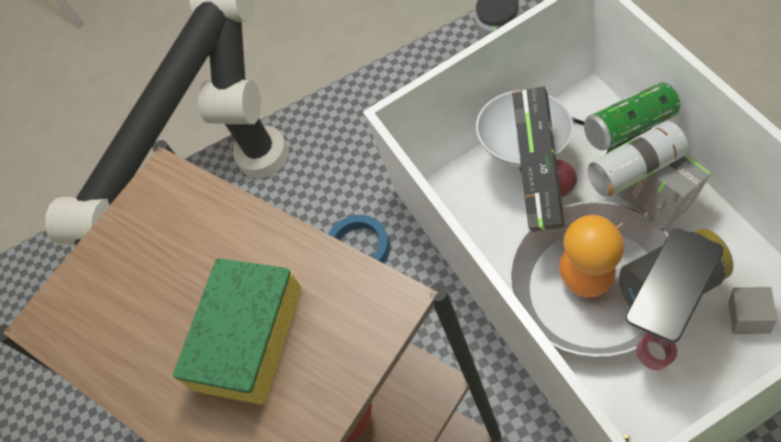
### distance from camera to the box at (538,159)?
about 113.8 centimetres

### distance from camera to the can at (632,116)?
about 111.8 centimetres

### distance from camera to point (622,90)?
about 132.1 centimetres

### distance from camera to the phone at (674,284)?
about 101.2 centimetres

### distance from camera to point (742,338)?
about 111.5 centimetres

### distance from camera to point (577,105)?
about 135.5 centimetres

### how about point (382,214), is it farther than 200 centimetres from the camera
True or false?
false

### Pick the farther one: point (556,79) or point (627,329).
point (556,79)

